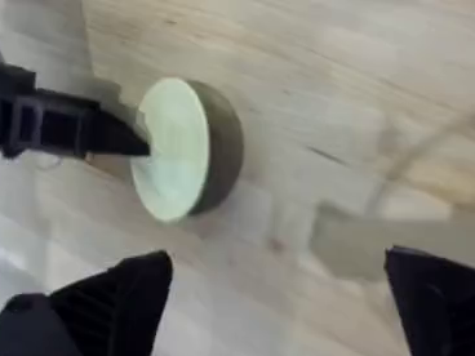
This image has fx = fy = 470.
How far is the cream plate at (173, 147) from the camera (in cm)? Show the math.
Actual span ≈ 8.0 cm
Edge pixels: (150, 146), (241, 160)
Span in pixels = sqrt((241 - 150)^2 + (160 - 146)^2) = 92 px
Distance = focal length * actual span / span in pixels = 470 * 8.0 / 92 = 40.9 cm
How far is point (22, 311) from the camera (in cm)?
14.1
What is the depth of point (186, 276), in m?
0.426
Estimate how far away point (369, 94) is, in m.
0.353
